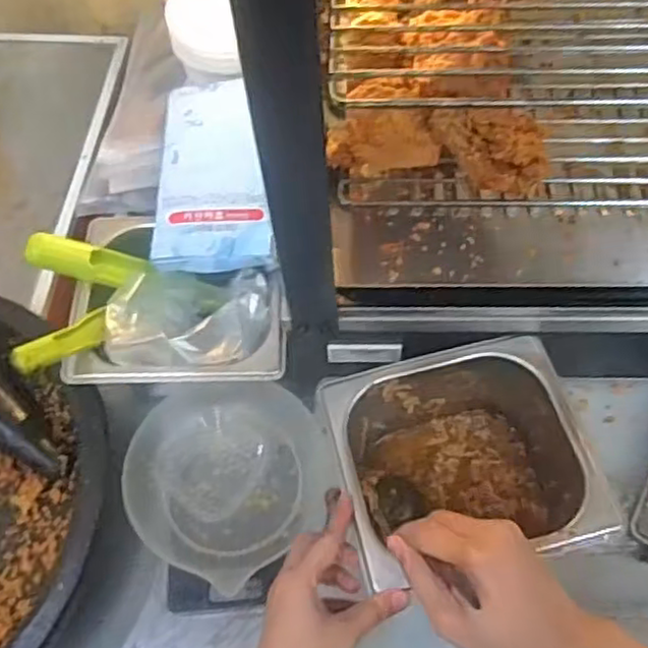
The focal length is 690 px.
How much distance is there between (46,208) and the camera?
74.3 centimetres

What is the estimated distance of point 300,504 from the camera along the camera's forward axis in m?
0.554

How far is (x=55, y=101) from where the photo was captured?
0.791 metres

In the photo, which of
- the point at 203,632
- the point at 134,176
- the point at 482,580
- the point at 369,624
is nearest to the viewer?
the point at 482,580

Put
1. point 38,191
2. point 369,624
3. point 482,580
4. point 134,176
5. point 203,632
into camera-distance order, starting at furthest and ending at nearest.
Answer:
point 38,191, point 134,176, point 203,632, point 369,624, point 482,580

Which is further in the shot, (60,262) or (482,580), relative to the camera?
(60,262)

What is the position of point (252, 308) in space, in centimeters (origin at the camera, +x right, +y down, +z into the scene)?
(-6.0, -1.3, 58.2)

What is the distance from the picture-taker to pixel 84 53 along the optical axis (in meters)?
0.815

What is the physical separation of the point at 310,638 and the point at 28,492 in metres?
0.263

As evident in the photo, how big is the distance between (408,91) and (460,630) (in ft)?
1.161

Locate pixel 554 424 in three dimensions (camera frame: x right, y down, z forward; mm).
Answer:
(168, 73, 498)

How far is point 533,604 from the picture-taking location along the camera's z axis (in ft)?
1.129

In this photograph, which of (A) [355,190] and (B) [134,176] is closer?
(A) [355,190]

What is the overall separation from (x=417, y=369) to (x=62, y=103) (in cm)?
54.6

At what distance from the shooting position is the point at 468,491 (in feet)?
1.800

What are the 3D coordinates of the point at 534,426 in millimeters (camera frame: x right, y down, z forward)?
(163, 80, 531)

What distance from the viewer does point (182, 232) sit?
577 millimetres

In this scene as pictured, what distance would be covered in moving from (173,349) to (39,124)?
0.417 meters

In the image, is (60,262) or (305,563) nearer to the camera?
(305,563)

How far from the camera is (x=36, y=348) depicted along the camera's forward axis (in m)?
0.494

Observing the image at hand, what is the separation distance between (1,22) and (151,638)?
824mm

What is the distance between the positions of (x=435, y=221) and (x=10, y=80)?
55.5 cm

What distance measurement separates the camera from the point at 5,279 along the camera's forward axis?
0.715m
